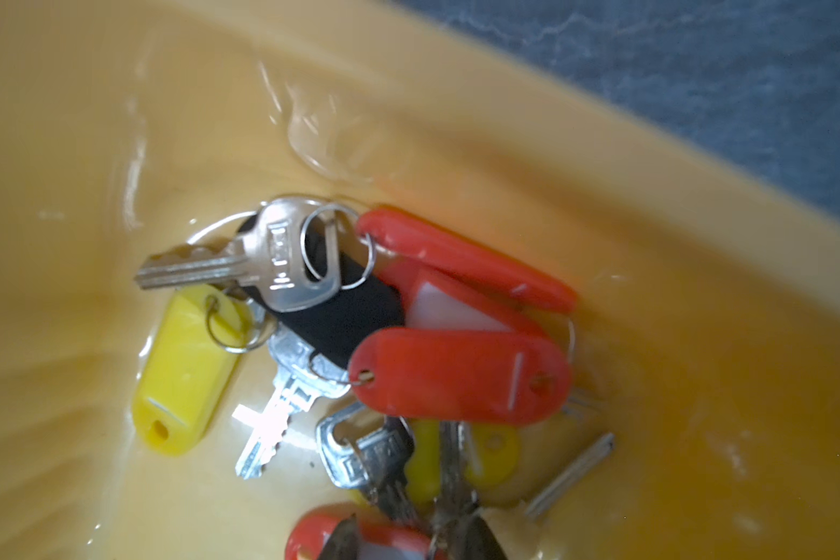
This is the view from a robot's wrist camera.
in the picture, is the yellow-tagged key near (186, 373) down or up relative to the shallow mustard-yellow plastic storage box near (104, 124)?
down
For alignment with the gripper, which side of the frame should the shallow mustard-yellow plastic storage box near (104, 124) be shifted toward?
right
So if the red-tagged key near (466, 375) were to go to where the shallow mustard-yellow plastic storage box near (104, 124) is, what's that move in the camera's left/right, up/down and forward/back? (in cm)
left 7.1; up 4.6; back 1.2
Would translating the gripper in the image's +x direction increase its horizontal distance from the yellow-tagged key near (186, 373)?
Yes.
